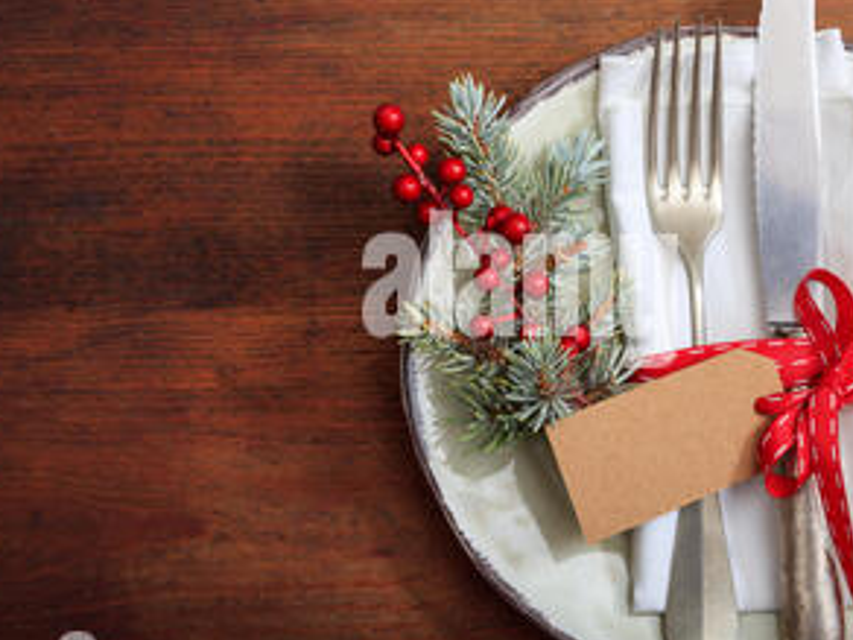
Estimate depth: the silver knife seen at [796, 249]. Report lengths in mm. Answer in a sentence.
The distance from the camera to the silver knife seen at [796, 249] is 362 mm.
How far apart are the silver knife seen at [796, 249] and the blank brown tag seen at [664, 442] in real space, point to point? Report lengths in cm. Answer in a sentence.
The estimated distance from the blank brown tag seen at [664, 442] to the silver knife seen at [796, 249] is 7.6 cm.
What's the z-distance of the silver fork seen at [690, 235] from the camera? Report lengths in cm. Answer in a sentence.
Along the camera's viewing axis, the silver fork seen at [690, 235] is 36.8 cm out.
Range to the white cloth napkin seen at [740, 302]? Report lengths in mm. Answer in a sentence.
From where the picture was taken, the white cloth napkin seen at [740, 302] is about 371 mm away.
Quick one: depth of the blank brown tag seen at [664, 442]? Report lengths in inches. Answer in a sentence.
The estimated depth of the blank brown tag seen at [664, 442] from the camera is 13.6 in.
